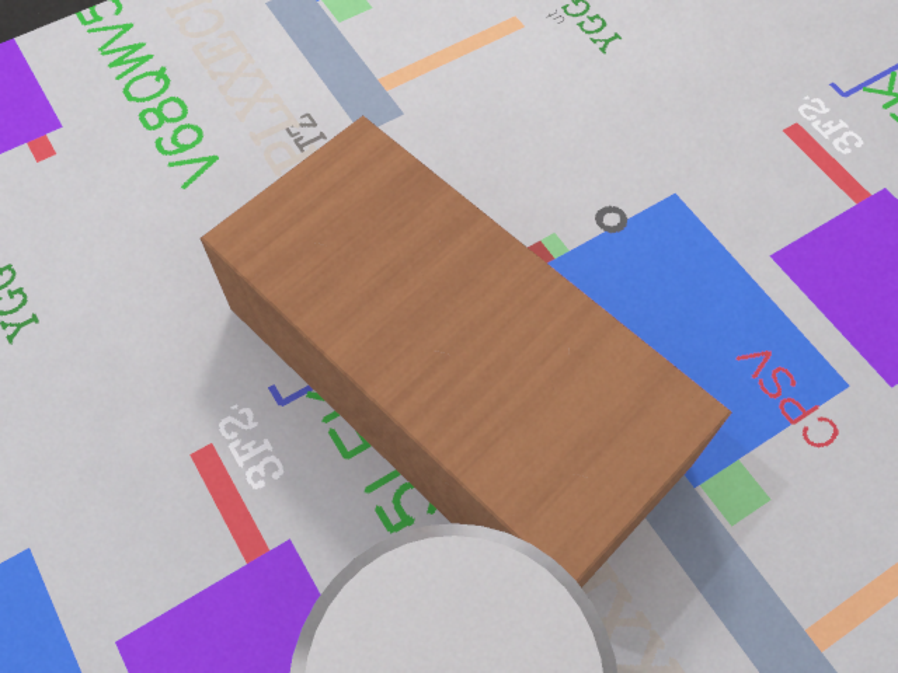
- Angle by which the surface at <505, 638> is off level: 0 degrees
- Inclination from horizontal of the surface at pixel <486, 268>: 0 degrees
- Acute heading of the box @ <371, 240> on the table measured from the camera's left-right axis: 45 degrees
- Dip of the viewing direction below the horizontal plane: 63 degrees
